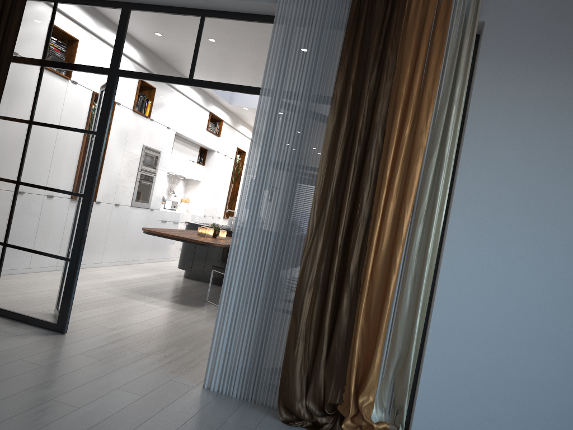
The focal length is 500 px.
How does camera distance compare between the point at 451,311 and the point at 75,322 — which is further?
the point at 75,322

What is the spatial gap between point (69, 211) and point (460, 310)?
3.04 metres

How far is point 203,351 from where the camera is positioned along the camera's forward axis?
13.6ft

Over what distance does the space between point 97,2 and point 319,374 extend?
3.38 meters

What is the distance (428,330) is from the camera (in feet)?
10.4

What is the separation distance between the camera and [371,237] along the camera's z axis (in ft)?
10.1

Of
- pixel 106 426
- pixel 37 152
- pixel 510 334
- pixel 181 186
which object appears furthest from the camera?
pixel 181 186

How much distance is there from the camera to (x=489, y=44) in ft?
10.3

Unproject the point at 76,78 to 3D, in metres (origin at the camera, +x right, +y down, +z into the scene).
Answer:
(-1.73, -1.02, 4.08)

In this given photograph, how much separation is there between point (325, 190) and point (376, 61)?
91 centimetres

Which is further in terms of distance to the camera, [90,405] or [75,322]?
[75,322]

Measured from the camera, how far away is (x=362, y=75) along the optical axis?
3219mm

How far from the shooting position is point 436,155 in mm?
3091

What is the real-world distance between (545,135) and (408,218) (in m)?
0.97

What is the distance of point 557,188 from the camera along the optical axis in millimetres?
2997

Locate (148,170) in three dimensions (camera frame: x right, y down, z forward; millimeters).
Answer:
(-2281, -521, 8204)

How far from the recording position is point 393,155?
316 cm

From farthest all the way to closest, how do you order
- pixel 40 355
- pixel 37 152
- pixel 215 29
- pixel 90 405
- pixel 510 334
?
1. pixel 37 152
2. pixel 215 29
3. pixel 40 355
4. pixel 510 334
5. pixel 90 405

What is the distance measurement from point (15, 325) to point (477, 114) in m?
3.75

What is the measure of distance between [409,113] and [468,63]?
48 cm

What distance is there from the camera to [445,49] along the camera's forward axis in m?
3.16

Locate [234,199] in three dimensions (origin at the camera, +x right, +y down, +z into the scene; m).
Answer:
(-1.33, -0.06, 12.61)

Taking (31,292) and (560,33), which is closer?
(560,33)
